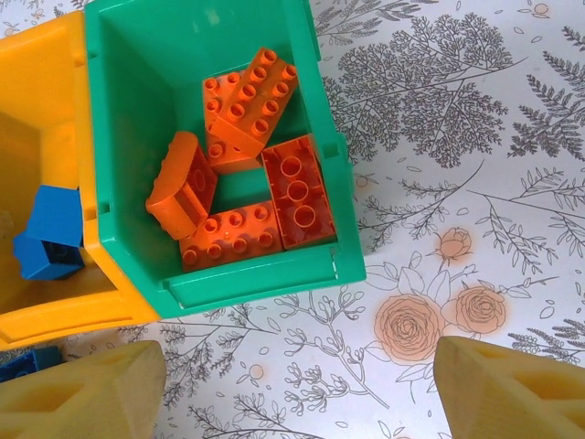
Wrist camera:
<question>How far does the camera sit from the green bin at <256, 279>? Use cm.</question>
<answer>19.2 cm</answer>
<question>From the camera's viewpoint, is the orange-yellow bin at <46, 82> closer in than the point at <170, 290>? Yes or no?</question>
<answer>No</answer>
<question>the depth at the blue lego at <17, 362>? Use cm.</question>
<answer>23.4 cm</answer>
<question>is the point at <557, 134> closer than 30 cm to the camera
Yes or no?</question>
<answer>Yes</answer>
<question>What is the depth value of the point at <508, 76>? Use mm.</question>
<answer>223 mm</answer>
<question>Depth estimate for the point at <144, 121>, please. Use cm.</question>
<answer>21.8 cm</answer>
